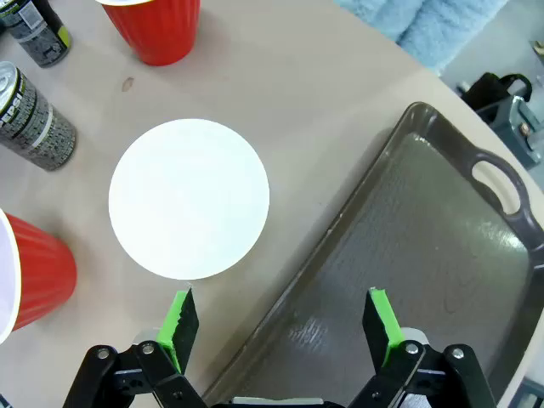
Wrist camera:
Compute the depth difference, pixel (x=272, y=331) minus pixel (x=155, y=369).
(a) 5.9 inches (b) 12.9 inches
a
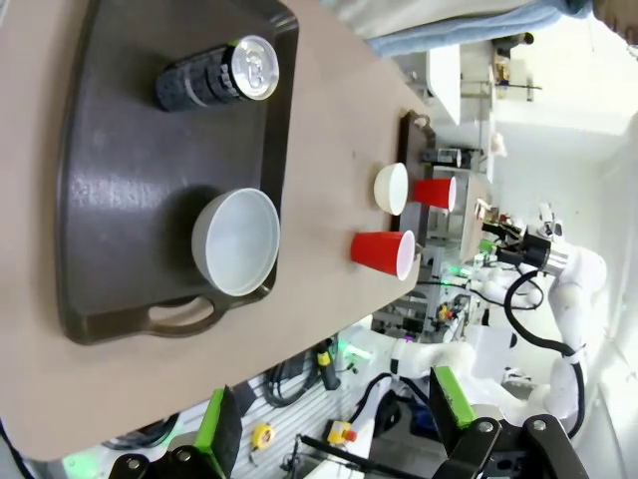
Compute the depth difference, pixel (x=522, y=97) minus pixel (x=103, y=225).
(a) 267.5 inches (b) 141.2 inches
b
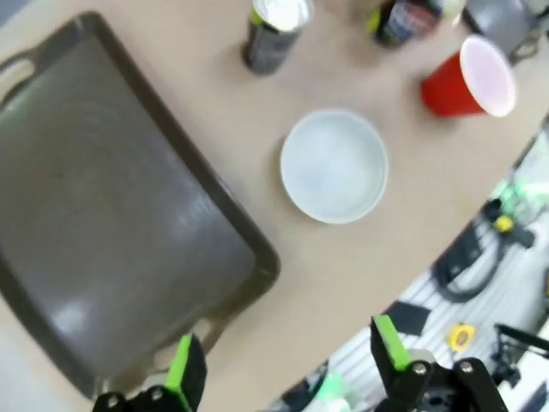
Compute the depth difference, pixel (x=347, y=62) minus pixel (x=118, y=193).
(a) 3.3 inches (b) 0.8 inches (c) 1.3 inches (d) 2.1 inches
d
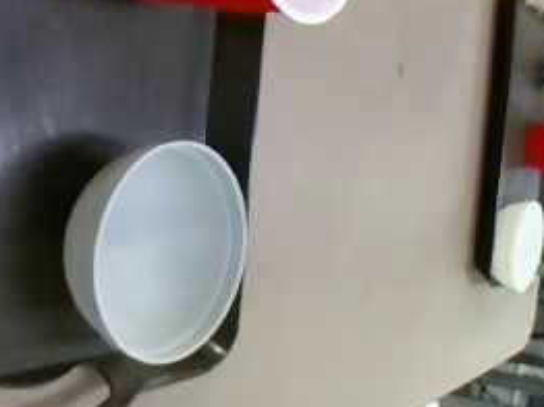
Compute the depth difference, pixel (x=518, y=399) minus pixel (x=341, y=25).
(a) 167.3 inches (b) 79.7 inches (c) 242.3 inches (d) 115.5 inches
b
